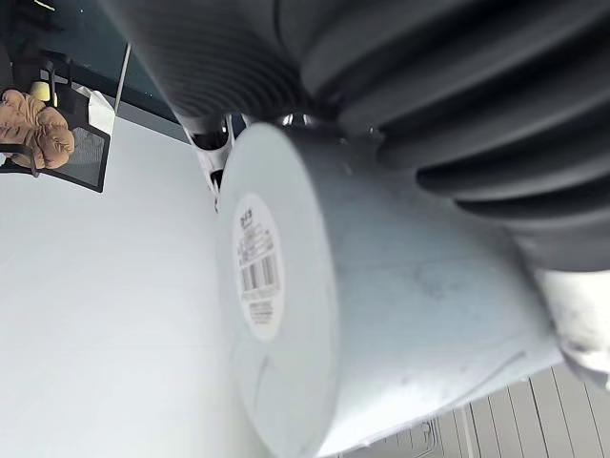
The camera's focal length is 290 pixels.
### What's the camera's distance to the white barcode label near (256, 278) (millimetres)? Leave out the unit.
86

### How much farther off is pixel (265, 260) than pixel (451, 105) (millimetres)? Leave out the unit.
27

### At what distance from the camera does pixel (369, 394) appear (millimetres)? Leave out the unit.
59

### How far off is pixel (255, 237) from the white barcode label near (256, 278) (millimetres)? Leave out the unit.
12

### Camera distance of pixel (256, 286) (millimetres)? Leave out the unit.
86

### How far is pixel (522, 337) located from pixel (405, 238) (millimetres)? Leave out the unit.
37

### Estimate, in the real 3D scene, the distance from pixel (265, 260) to pixel (256, 286). Answer in millimetres. Leave out the unit.
10

### what depth is pixel (255, 237) at
Answer in millimetres. Leave out the unit.
86

